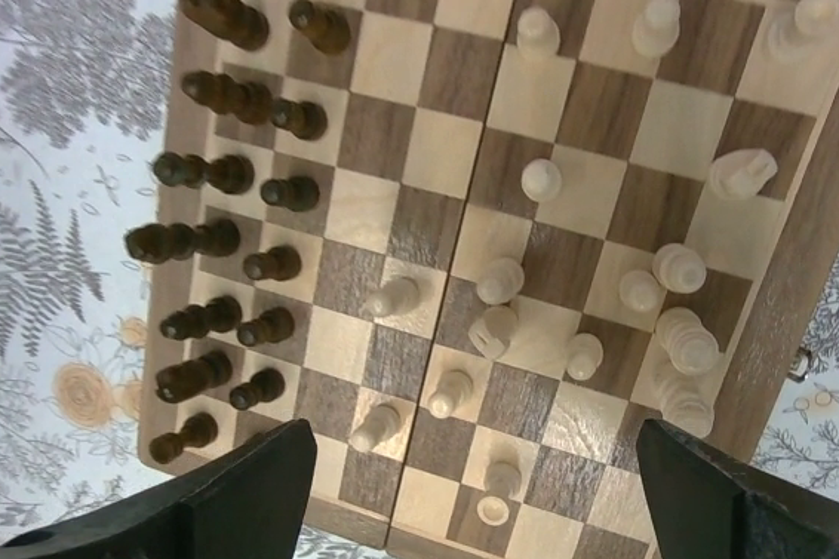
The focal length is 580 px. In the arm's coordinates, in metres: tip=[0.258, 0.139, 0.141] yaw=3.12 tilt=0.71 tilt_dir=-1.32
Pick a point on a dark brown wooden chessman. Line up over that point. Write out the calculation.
Dark brown wooden chessman: at (246, 100)
Spot straight below the gripper: (530, 360)
Offset right in the picture ≈ -0.112 m
Offset up in the picture ≈ 0.109 m
Picture right, in the arm's axes = (cos(yaw), sin(yaw)) = (cos(3.12), sin(3.12)) = (-1.000, 0.022)
Picture up, in the arm's axes = (-sin(yaw), cos(yaw)) = (-0.022, -1.000)
Move = offset right · picture right + offset up · picture up = -0.112 · (-1.000, 0.022) + 0.109 · (-0.022, -1.000) = (0.110, -0.111) m
Goal = tip + move = (0.258, 0.139) + (0.110, -0.111) = (0.368, 0.028) m
Length of the move = √(0.110² + (-0.111)²) = 0.156 m
Lined up before moving (within 0.02 m)? 0.156 ≥ 0.02, so no
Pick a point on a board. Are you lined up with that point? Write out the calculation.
Board: at (421, 154)
Spot straight below the gripper: (530, 360)
Offset right in the picture ≈ -0.044 m
Offset up in the picture ≈ 0.086 m
Picture right, in the arm's axes = (cos(yaw), sin(yaw)) = (cos(3.12), sin(3.12)) = (-1.000, 0.022)
Picture up, in the arm's axes = (-sin(yaw), cos(yaw)) = (-0.022, -1.000)
Move = offset right · picture right + offset up · picture up = -0.044 · (-1.000, 0.022) + 0.086 · (-0.022, -1.000) = (0.042, -0.087) m
Goal = tip + move = (0.258, 0.139) + (0.042, -0.087) = (0.300, 0.052) m
Length of the move = √(0.042² + (-0.087)²) = 0.097 m
Lined up (within 0.02 m)? 0.097 ≥ 0.02, so no
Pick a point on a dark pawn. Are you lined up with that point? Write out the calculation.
Dark pawn: at (267, 384)
Spot straight below the gripper: (530, 360)
Offset right in the picture ≈ -0.121 m
Offset up in the picture ≈ -0.013 m
Picture right, in the arm's axes = (cos(yaw), sin(yaw)) = (cos(3.12), sin(3.12)) = (-1.000, 0.022)
Picture up, in the arm's axes = (-sin(yaw), cos(yaw)) = (-0.022, -1.000)
Move = offset right · picture right + offset up · picture up = -0.121 · (-1.000, 0.022) + (-0.013) · (-0.022, -1.000) = (0.121, 0.010) m
Goal = tip + move = (0.258, 0.139) + (0.121, 0.010) = (0.379, 0.149) m
Length of the move = √(0.121² + 0.010²) = 0.121 m
Lined up (within 0.02 m)? 0.121 ≥ 0.02, so no
